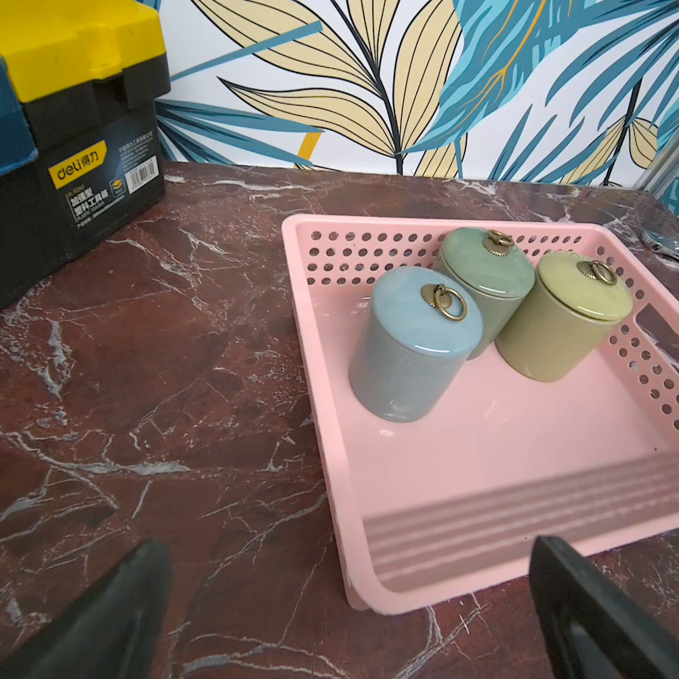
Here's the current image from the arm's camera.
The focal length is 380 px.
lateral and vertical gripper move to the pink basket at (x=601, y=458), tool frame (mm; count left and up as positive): -213, -143
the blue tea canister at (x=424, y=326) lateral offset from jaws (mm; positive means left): -48
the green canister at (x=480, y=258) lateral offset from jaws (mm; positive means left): -104
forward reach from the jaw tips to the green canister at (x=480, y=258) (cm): 23.3
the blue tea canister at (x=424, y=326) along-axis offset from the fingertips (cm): 15.8
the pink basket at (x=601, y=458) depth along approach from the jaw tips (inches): 7.1
